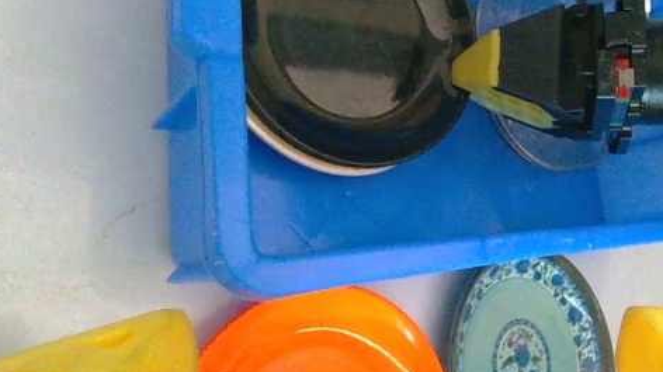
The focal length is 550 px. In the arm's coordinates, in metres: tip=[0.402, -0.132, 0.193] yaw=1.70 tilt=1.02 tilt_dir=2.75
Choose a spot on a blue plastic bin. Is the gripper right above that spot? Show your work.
Blue plastic bin: at (410, 223)
Where the gripper would land: (139, 347)
Gap right in the picture ≈ 0.136 m
Gap up in the picture ≈ 0.067 m
Picture right, in the arm's axes = (cos(yaw), sin(yaw)) = (cos(1.70), sin(1.70)) = (-0.129, 0.992)
Picture up, in the arm's axes = (-sin(yaw), cos(yaw)) = (-0.992, -0.129)
Move = gap right × picture right + gap up × picture up = 0.136 × (-0.129, 0.992) + 0.067 × (-0.992, -0.129) = (-0.084, 0.126) m
New position = tip + move = (0.402, -0.132) + (-0.084, 0.126) = (0.318, -0.006) m
Distance to move = √((-0.084)² + 0.126²) = 0.151 m
Lined up (within 0.02 m)? 0.151 ≥ 0.02, so no
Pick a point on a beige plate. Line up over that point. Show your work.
Beige plate: at (298, 157)
Where the gripper would land: (139, 347)
Gap right in the picture ≈ 0.048 m
Gap up in the picture ≈ 0.081 m
Picture right, in the arm's axes = (cos(yaw), sin(yaw)) = (cos(1.70), sin(1.70)) = (-0.129, 0.992)
Picture up, in the arm's axes = (-sin(yaw), cos(yaw)) = (-0.992, -0.129)
Move = gap right × picture right + gap up × picture up = 0.048 × (-0.129, 0.992) + 0.081 × (-0.992, -0.129) = (-0.087, 0.037) m
New position = tip + move = (0.402, -0.132) + (-0.087, 0.037) = (0.315, -0.095) m
Distance to move = √((-0.087)² + 0.037²) = 0.095 m
Lined up already (within 0.02 m)? 0.095 ≥ 0.02, so no
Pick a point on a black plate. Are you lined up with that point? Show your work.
Black plate: at (340, 20)
Where the gripper would land: (139, 347)
Gap right in the picture ≈ 0.069 m
Gap up in the picture ≈ 0.163 m
Picture right, in the arm's axes = (cos(yaw), sin(yaw)) = (cos(1.70), sin(1.70)) = (-0.129, 0.992)
Picture up, in the arm's axes = (-sin(yaw), cos(yaw)) = (-0.992, -0.129)
Move = gap right × picture right + gap up × picture up = 0.069 × (-0.129, 0.992) + 0.163 × (-0.992, -0.129) = (-0.171, 0.047) m
New position = tip + move = (0.402, -0.132) + (-0.171, 0.047) = (0.231, -0.085) m
Distance to move = √((-0.171)² + 0.047²) = 0.177 m
Lined up (within 0.02 m)? 0.177 ≥ 0.02, so no
